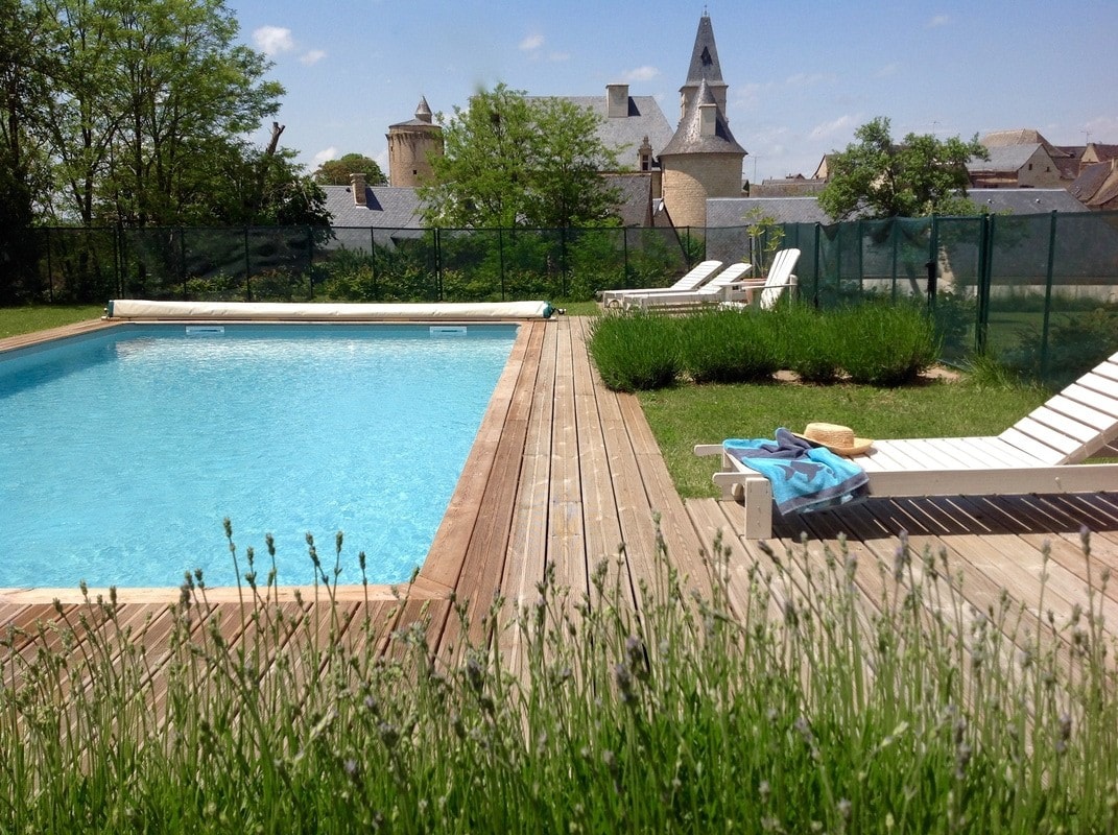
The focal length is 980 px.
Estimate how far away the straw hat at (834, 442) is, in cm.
442.6
